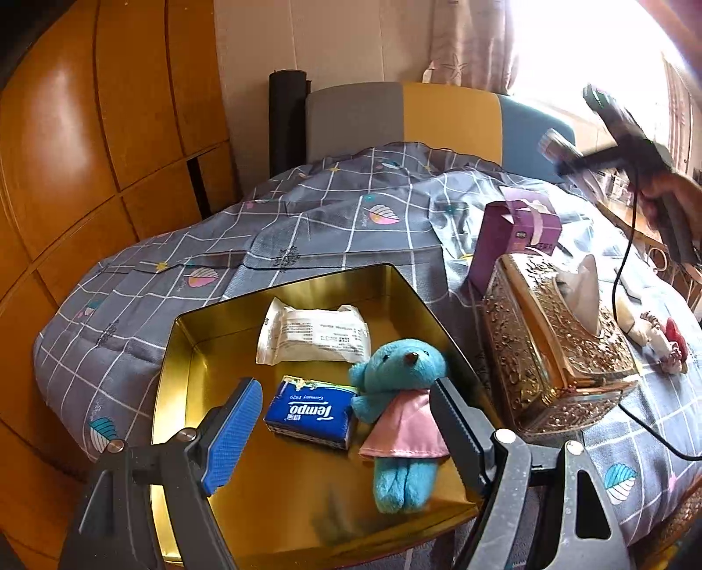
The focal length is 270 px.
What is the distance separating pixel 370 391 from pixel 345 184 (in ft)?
1.885

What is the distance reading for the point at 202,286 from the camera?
0.416 meters

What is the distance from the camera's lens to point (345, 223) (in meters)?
0.507

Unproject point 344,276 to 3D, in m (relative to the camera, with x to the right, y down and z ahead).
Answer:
(-0.001, -0.035, 0.319)

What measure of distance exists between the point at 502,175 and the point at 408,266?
71.4 cm

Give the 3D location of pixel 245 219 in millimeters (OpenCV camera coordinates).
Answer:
(-239, -209, 593)

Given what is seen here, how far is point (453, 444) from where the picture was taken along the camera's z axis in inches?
3.18

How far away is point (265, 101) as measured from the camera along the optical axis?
101.1 centimetres

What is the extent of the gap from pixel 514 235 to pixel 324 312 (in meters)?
0.238

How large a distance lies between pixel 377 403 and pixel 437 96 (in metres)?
1.055

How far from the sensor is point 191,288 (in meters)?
0.416

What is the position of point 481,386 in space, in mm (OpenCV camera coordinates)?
(109, 64, 190)

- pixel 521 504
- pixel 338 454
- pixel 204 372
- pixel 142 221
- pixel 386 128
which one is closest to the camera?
pixel 521 504

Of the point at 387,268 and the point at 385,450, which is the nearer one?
the point at 385,450

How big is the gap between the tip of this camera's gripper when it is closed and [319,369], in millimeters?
153

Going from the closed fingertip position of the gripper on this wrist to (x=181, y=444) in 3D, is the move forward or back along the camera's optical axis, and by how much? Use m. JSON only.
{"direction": "back", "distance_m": 0.066}

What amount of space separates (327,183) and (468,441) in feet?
2.271

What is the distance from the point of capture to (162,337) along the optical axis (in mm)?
333

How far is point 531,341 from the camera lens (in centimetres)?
17.4

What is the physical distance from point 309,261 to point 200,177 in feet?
3.062

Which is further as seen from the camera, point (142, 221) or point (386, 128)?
point (386, 128)

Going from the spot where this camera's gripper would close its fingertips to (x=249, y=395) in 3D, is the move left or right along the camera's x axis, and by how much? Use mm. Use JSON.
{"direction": "left", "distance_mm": 39}

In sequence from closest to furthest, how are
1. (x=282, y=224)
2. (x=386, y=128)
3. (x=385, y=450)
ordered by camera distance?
(x=385, y=450) < (x=282, y=224) < (x=386, y=128)

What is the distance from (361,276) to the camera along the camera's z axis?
32.5 centimetres

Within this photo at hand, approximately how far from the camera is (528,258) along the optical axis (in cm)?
22.8

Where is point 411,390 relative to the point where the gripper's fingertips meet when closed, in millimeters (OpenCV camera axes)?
(53, 32, 70)

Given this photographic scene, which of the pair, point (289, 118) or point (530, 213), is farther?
point (289, 118)
